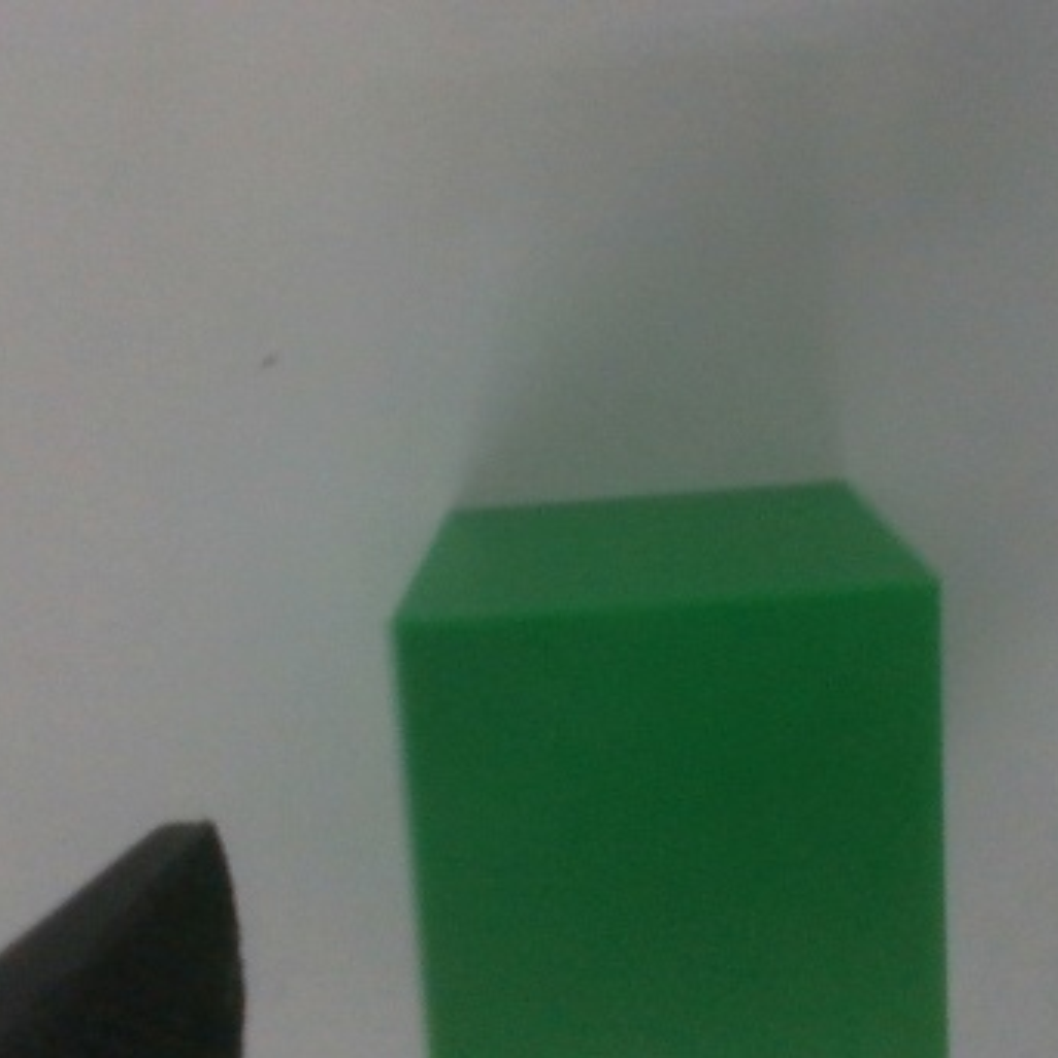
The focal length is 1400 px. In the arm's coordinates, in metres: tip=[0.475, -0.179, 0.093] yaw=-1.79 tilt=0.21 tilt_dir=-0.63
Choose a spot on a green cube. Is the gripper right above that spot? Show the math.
Green cube: at (675, 796)
Where the gripper would land: (660, 877)
Offset right in the image ≈ 0.002 m
Offset up in the image ≈ 0.008 m
Image right, in the arm's axes = (cos(yaw), sin(yaw)) = (cos(-1.79), sin(-1.79)) = (-0.217, -0.976)
Image up, in the arm's axes = (-sin(yaw), cos(yaw)) = (0.976, -0.217)
Move = offset right · image right + offset up · image up = 0.002 · (-0.217, -0.976) + 0.008 · (0.976, -0.217) = (0.007, -0.004) m
Goal = tip + move = (0.475, -0.179) + (0.007, -0.004) = (0.482, -0.183) m
Length of the move = √(0.007² + (-0.004)²) = 0.008 m
Lined up (within 0.02 m)? 0.008 < 0.02, so yes
